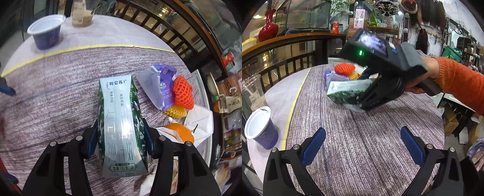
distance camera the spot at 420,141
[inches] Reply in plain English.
The depth at the spot at 420,141 is 2.8 inches.
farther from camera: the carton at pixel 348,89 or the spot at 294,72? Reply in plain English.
Of the carton at pixel 348,89 and the spot at 294,72, the one with the larger depth is the spot at 294,72.
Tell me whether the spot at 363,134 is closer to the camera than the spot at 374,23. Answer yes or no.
Yes.
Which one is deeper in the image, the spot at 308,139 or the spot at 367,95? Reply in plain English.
When the spot at 367,95 and the spot at 308,139 are compared by camera distance, the farther is the spot at 367,95.
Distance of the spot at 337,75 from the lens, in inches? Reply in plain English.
In this image, the depth of the spot at 337,75 is roughly 10.7 inches.
